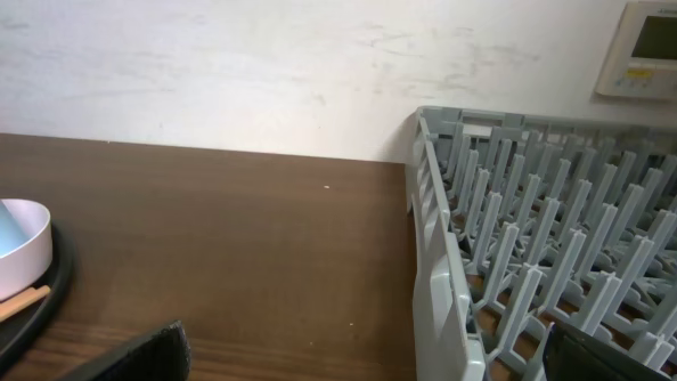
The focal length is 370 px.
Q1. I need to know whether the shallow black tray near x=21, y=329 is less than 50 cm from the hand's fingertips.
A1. Yes.

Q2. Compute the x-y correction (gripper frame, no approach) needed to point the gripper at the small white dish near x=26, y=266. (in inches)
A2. Left: 10.9 in, down: 4.0 in.

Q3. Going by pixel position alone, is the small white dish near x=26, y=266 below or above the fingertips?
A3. Above.

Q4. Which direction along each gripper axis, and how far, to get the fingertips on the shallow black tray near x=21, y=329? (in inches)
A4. Left: 10.2 in, down: 5.2 in, forward: 5.5 in.

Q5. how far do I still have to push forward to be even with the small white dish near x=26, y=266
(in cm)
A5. 17.9 cm.

